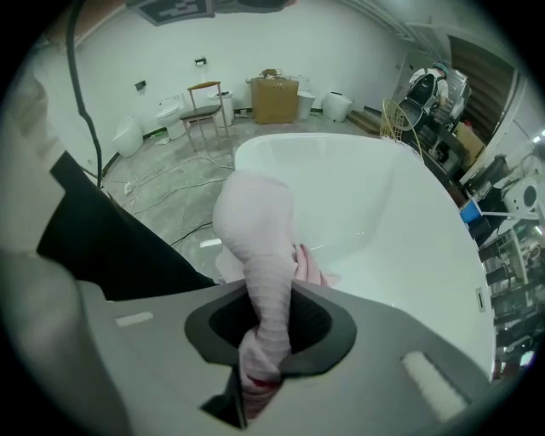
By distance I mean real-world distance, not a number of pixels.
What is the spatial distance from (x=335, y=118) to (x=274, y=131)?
1.469 meters

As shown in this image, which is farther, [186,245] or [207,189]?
[207,189]

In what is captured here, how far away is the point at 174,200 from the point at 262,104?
165.4 cm

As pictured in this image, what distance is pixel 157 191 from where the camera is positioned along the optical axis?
3.252ft

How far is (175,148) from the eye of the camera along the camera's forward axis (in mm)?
1359

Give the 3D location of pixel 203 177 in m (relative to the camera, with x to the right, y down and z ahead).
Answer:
(-0.651, -0.348, 1.076)

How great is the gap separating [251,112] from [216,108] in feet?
4.387

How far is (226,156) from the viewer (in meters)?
1.250

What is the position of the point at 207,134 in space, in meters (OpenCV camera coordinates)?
(-0.960, -1.162, 1.540)

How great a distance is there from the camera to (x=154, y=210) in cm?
88.4

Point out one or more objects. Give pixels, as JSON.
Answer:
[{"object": "pink cloth", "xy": [256, 231]}, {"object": "tub", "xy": [383, 214]}]

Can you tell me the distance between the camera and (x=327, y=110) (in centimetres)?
206.1

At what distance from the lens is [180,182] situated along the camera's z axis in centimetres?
104.4

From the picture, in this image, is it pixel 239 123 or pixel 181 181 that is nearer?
pixel 181 181

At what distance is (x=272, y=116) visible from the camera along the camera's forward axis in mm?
1630

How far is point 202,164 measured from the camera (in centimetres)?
117.6

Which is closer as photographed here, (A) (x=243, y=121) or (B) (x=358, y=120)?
(A) (x=243, y=121)

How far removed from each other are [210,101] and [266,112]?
0.879 meters
